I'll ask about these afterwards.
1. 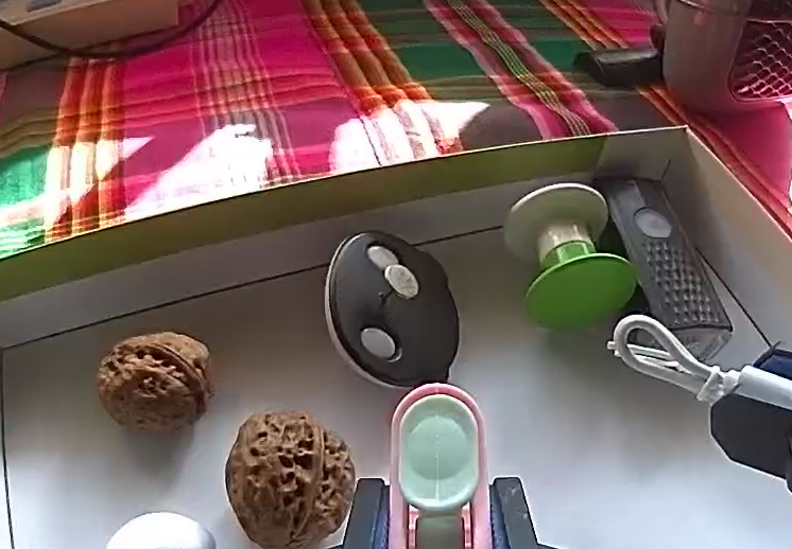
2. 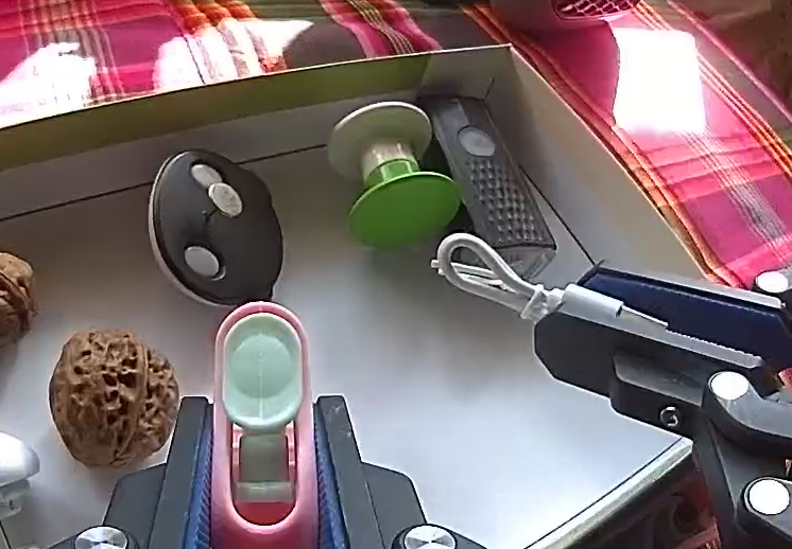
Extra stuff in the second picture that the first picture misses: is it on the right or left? right
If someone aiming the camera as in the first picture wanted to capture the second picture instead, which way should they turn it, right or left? right
